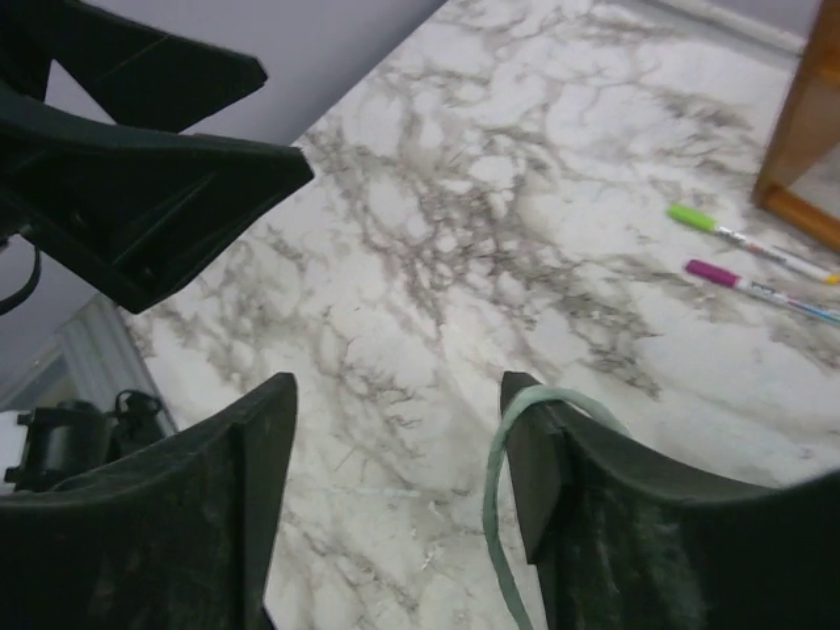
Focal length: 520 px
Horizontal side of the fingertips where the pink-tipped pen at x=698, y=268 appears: right
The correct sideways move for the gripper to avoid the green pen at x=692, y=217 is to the left.
